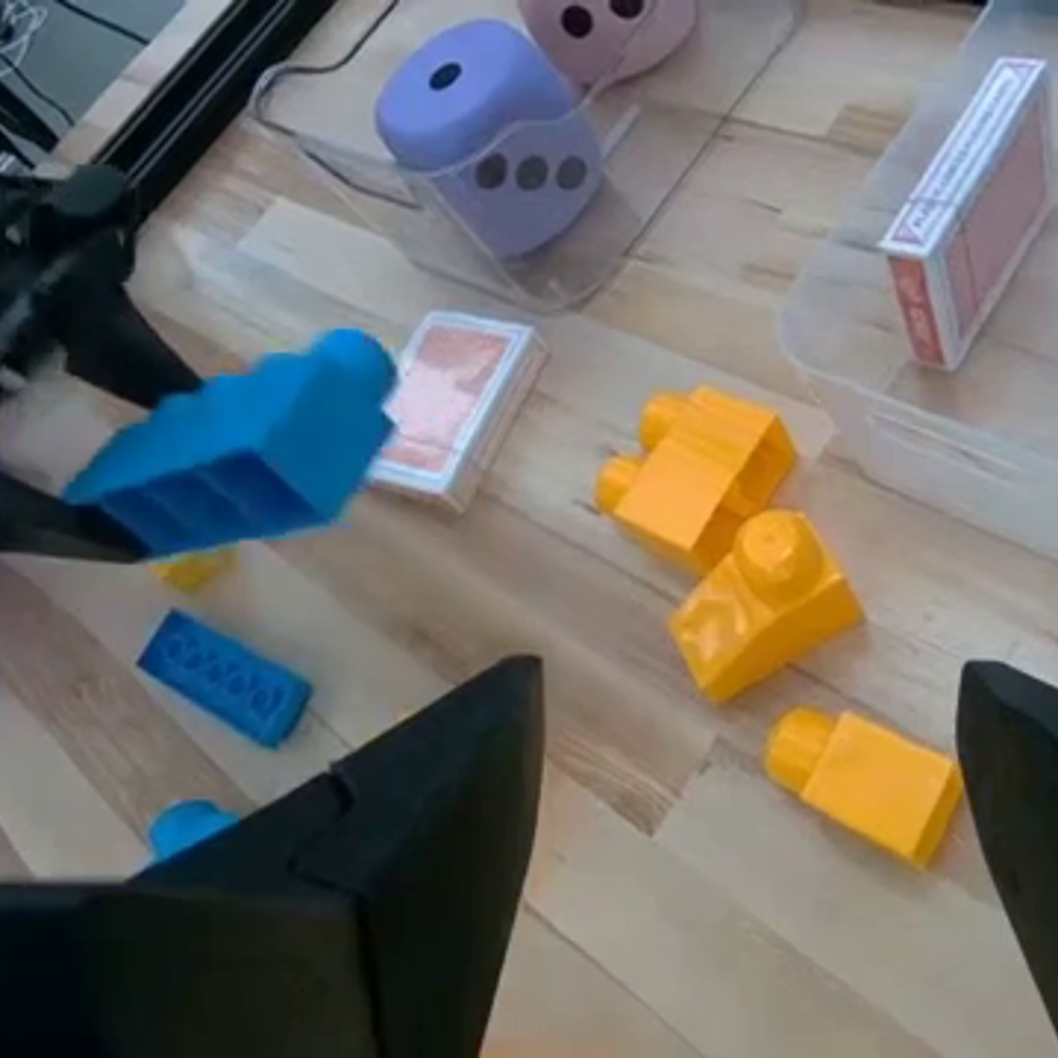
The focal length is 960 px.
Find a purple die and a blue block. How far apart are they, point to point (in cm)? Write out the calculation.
Purple die: pixel (483, 130), depth ≈ 42.5 cm
Blue block: pixel (236, 468), depth ≈ 25.7 cm
Gap across the image ≈ 16.6 cm
Depth gap = 42.5 − 25.7 = 16.8 cm
Distance = √(gap across the image² + depth gap²) = √(16.6² + 16.8²) = 23.6 cm
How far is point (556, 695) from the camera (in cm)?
37.5
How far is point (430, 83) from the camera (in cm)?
44.0
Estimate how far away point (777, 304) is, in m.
0.422
